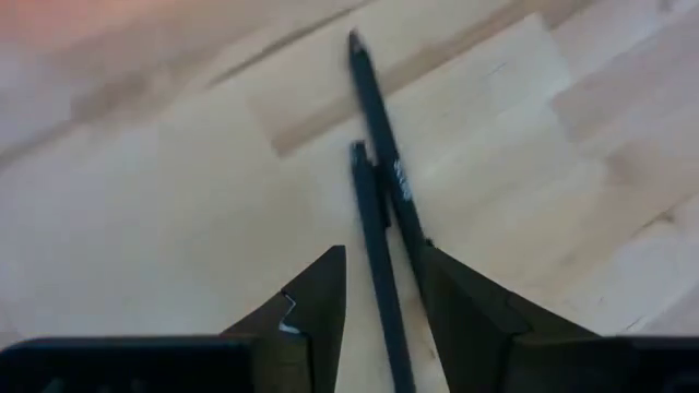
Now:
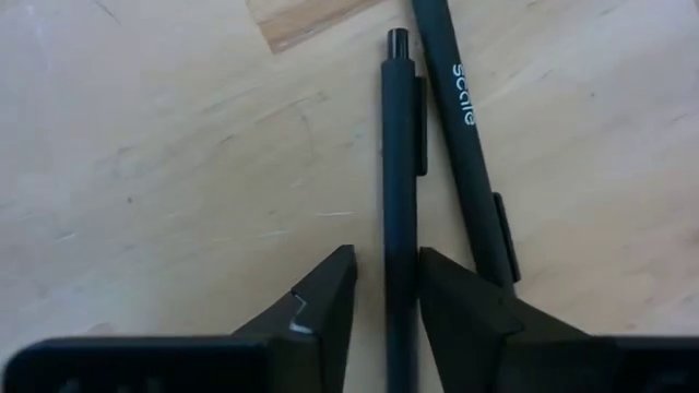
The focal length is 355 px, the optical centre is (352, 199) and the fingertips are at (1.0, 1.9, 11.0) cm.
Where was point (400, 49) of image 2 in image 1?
[360, 154]
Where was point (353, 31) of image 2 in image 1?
[329, 141]
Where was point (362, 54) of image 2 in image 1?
[336, 155]
